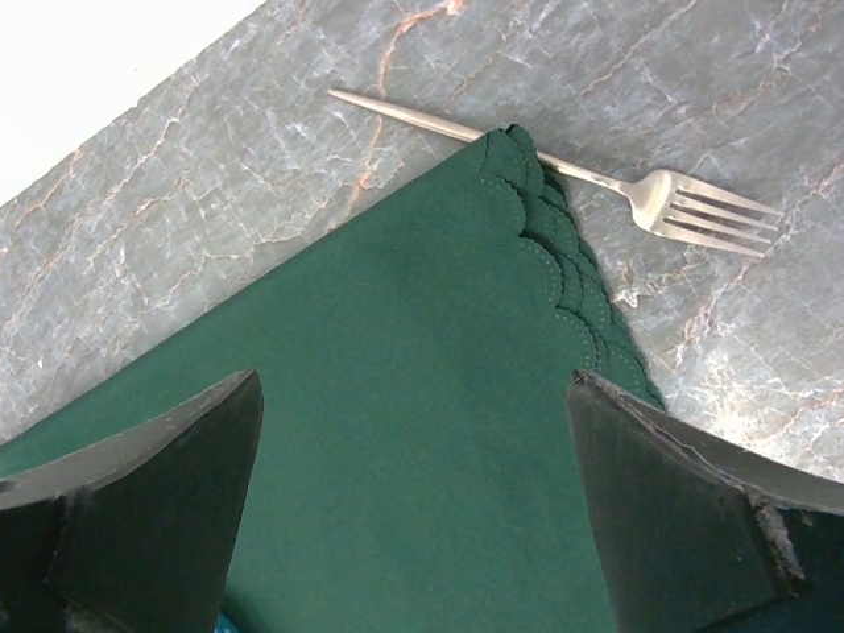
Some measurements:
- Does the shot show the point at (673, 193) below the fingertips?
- No.
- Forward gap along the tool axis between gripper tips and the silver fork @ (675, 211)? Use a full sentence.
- The approach depth from the fingertips to the silver fork @ (675, 211) is about 109 mm.
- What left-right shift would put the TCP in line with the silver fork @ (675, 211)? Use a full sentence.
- Compared with the fingertips, the silver fork @ (675, 211) sits off to the side by 112 mm to the right.
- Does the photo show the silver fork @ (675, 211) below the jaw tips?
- No.
